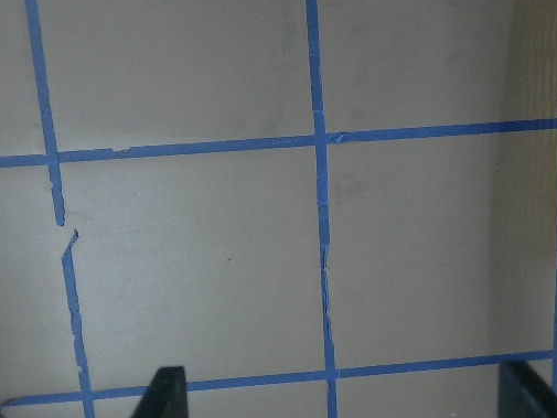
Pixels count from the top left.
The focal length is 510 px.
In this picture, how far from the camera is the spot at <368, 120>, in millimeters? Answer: The camera is 469 millimeters from the spot at <368, 120>.
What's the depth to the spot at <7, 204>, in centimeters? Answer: About 48.1 centimeters from the camera.
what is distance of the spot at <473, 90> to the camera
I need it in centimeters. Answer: I'd say 46.5 centimeters.
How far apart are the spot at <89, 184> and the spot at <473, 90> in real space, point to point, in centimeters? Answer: I'd say 36.5 centimeters.
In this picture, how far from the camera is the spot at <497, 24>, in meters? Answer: 0.451 meters from the camera.
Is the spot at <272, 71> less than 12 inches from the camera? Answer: nope
